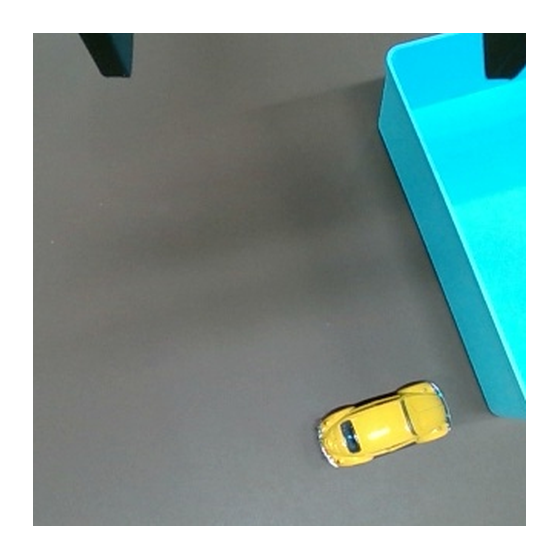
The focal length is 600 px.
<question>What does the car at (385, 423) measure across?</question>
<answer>~0.04 m</answer>
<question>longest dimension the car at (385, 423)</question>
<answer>~0.11 m</answer>
